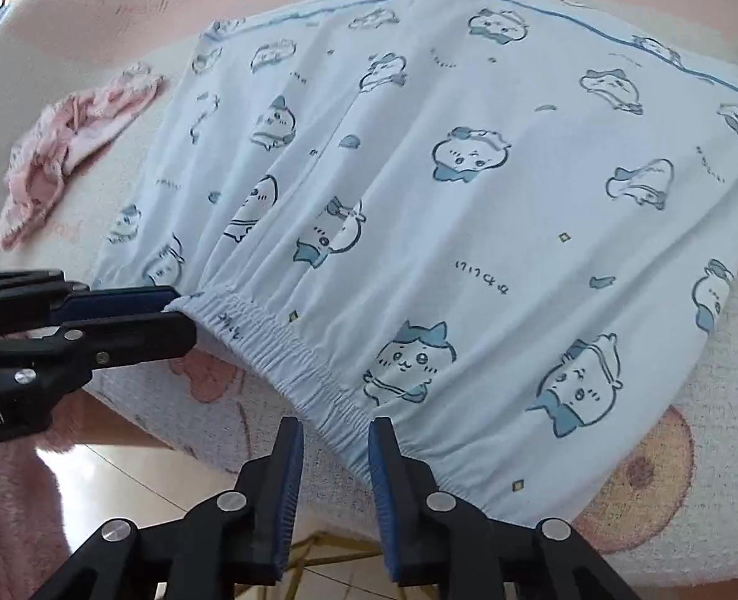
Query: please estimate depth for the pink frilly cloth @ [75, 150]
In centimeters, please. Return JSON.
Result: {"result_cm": 29.8}
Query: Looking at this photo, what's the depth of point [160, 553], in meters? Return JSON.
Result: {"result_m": 0.062}
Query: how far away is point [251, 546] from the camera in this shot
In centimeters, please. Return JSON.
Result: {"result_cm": 6.7}
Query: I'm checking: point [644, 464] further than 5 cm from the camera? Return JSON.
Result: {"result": true}
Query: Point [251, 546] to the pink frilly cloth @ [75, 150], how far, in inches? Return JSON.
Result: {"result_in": 16.7}
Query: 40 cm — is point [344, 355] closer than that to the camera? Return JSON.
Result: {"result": true}
